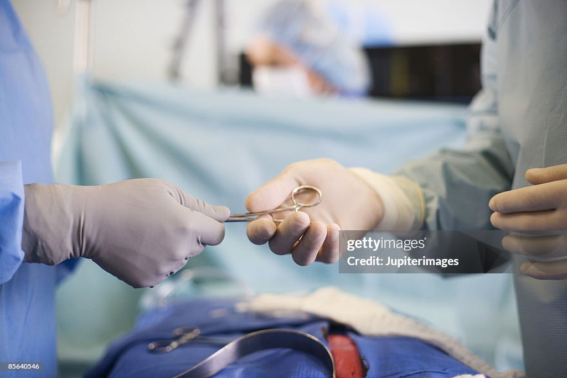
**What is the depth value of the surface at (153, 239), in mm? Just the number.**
511

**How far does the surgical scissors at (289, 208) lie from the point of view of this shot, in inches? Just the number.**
22.5

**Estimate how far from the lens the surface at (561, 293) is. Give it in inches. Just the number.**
21.9

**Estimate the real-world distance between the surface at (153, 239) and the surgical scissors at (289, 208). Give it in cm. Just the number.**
13.6

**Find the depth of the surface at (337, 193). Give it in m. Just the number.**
0.615

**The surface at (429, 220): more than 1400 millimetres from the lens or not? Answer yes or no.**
no

